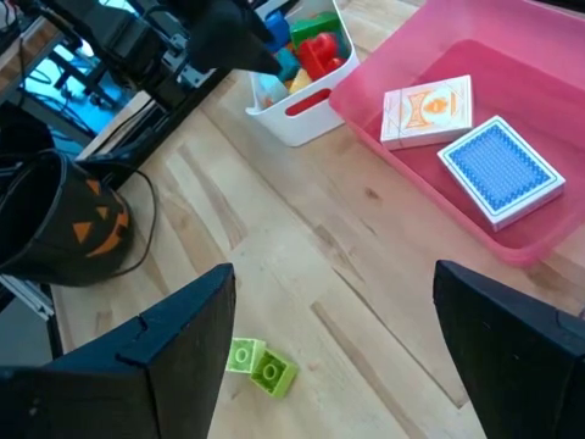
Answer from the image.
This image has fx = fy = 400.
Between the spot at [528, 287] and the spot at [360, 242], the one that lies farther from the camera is the spot at [360, 242].
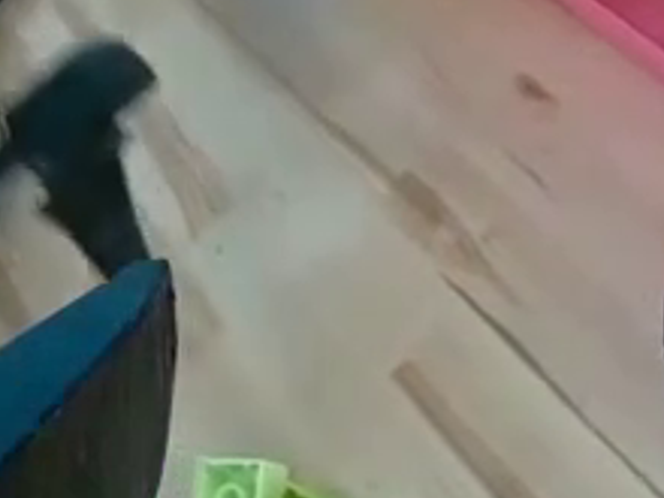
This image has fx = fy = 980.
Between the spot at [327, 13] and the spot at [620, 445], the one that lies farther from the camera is the spot at [327, 13].
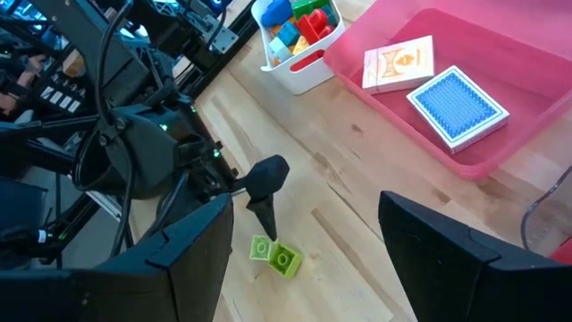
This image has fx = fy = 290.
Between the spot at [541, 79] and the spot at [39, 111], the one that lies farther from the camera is the spot at [39, 111].
